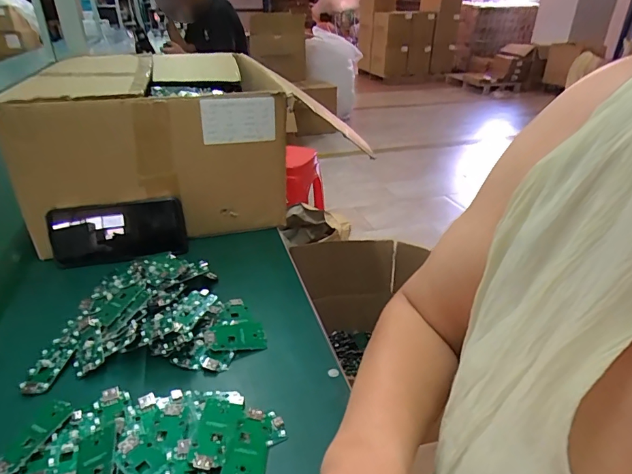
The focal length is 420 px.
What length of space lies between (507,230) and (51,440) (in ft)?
1.238

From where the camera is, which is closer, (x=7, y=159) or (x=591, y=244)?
(x=591, y=244)

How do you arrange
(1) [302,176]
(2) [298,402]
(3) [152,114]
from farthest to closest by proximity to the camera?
1. (1) [302,176]
2. (3) [152,114]
3. (2) [298,402]

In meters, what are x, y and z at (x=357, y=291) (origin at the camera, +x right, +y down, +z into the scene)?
(0.108, 0.140, 1.086)

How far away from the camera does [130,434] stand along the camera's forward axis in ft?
1.113

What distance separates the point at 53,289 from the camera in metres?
0.564

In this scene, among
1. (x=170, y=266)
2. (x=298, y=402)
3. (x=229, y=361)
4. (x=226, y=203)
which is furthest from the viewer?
(x=226, y=203)

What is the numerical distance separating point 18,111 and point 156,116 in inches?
6.00

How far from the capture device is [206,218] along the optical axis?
62.9 cm

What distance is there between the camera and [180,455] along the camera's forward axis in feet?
1.072

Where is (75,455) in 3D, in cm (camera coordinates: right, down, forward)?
(-18.9, 17.2, 33.0)

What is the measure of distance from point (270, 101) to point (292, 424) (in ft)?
1.358

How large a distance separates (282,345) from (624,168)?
347 millimetres

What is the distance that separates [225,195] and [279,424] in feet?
1.182

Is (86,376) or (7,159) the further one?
(7,159)

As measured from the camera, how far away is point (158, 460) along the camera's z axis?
0.324m

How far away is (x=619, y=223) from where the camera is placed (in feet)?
0.559

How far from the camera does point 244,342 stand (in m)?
0.440

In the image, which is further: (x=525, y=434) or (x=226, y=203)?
(x=226, y=203)

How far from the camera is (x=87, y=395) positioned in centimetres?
38.5

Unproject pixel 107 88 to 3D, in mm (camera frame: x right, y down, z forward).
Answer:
(-374, -266, 753)

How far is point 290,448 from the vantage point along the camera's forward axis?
0.343 meters

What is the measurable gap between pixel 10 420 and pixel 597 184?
46.2 centimetres
